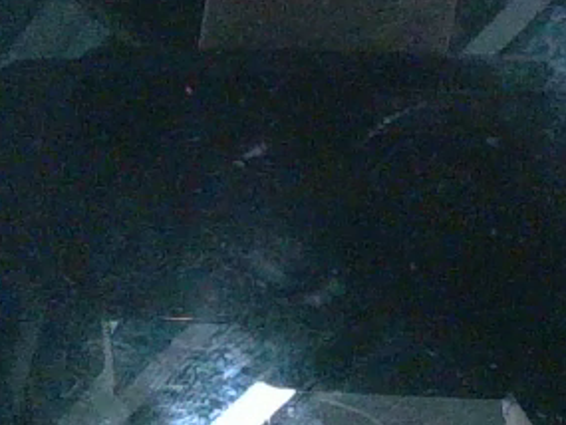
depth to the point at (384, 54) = 72 mm
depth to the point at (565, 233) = 78 mm
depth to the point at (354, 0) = 71 mm
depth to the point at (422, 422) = 89 mm
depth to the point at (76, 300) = 86 mm
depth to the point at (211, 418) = 93 mm
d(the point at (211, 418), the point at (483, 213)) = 40 mm
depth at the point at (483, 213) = 78 mm
